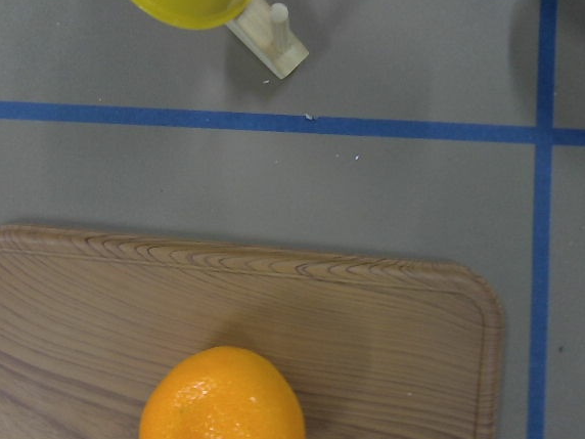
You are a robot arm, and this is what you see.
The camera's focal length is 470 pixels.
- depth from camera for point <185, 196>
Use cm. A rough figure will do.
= 26
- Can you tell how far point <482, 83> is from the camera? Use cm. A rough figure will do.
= 26
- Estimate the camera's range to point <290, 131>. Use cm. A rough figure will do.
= 26
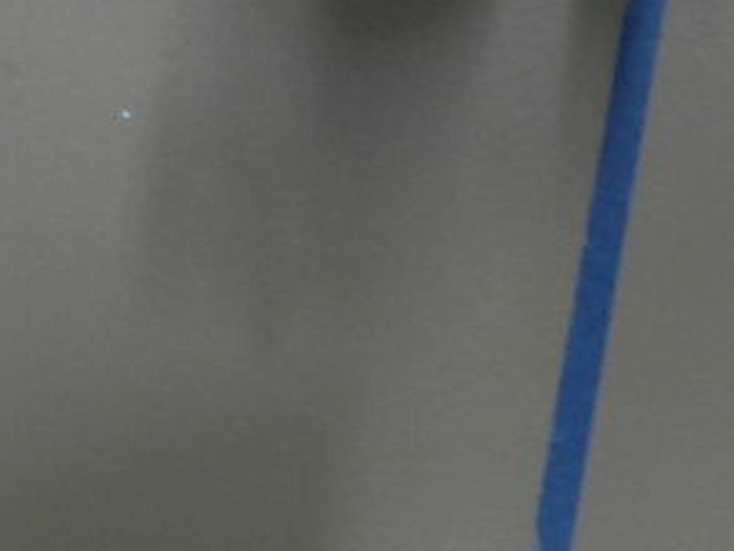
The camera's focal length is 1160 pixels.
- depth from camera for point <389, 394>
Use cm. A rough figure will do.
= 29
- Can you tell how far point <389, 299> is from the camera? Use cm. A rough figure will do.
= 29
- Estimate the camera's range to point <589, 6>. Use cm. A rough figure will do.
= 29
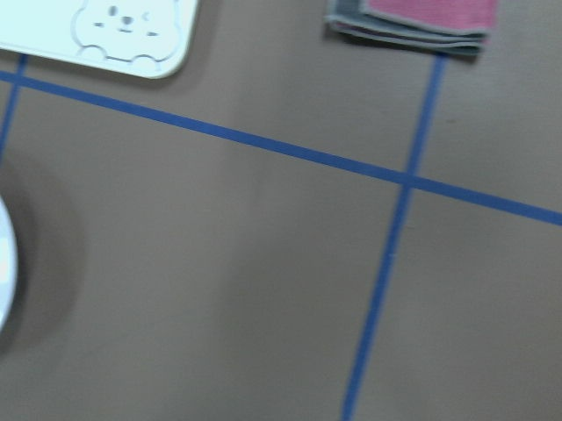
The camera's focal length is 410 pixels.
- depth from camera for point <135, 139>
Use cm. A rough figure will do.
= 39
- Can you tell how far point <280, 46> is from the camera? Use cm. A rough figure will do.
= 37
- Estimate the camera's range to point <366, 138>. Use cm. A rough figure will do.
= 35
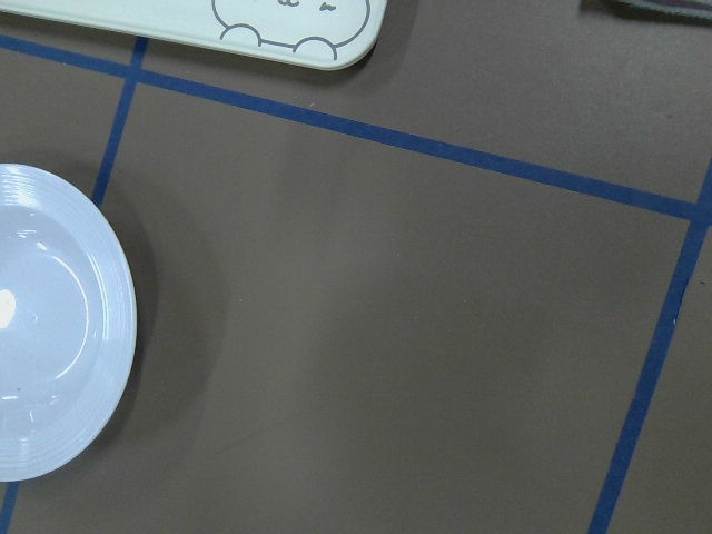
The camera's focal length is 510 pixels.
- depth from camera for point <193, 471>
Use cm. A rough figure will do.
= 36
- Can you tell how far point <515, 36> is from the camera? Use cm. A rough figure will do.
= 32
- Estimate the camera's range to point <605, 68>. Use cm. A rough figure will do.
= 31
